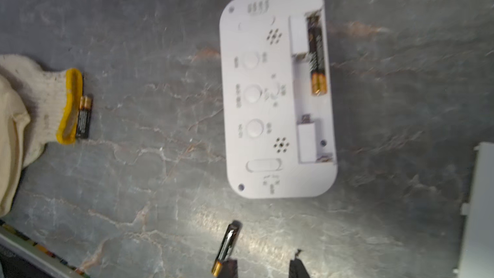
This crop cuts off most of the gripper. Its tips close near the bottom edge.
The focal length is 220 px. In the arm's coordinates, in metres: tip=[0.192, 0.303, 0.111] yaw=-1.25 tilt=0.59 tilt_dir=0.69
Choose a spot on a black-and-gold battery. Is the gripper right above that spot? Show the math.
Black-and-gold battery: at (85, 99)
Going straight down, the gripper lands at: (288, 220)
Gap right in the image ≈ -0.218 m
Gap up in the image ≈ 0.108 m
Image right, in the arm's axes = (cos(yaw), sin(yaw)) = (cos(-1.25), sin(-1.25)) = (0.315, -0.949)
Image up, in the arm's axes = (-sin(yaw), cos(yaw)) = (0.949, 0.315)
Move = gap right · image right + gap up · image up = -0.218 · (0.315, -0.949) + 0.108 · (0.949, 0.315) = (0.034, 0.241) m
Goal = tip + move = (0.192, 0.303) + (0.034, 0.241) = (0.226, 0.544) m
Distance to move = √(0.034² + 0.241²) = 0.243 m
Lined up (within 0.02 m)? 0.243 ≥ 0.02, so no
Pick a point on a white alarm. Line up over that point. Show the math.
White alarm: at (282, 161)
Going straight down, the gripper lands at: (288, 220)
Gap right in the image ≈ 0.001 m
Gap up in the image ≈ 0.047 m
Image right, in the arm's axes = (cos(yaw), sin(yaw)) = (cos(-1.25), sin(-1.25)) = (0.315, -0.949)
Image up, in the arm's axes = (-sin(yaw), cos(yaw)) = (0.949, 0.315)
Move = gap right · image right + gap up · image up = 0.001 · (0.315, -0.949) + 0.047 · (0.949, 0.315) = (0.045, 0.014) m
Goal = tip + move = (0.192, 0.303) + (0.045, 0.014) = (0.237, 0.317) m
Distance to move = √(0.045² + 0.014²) = 0.047 m
Already lined up (within 0.02 m)? 0.047 ≥ 0.02, so no
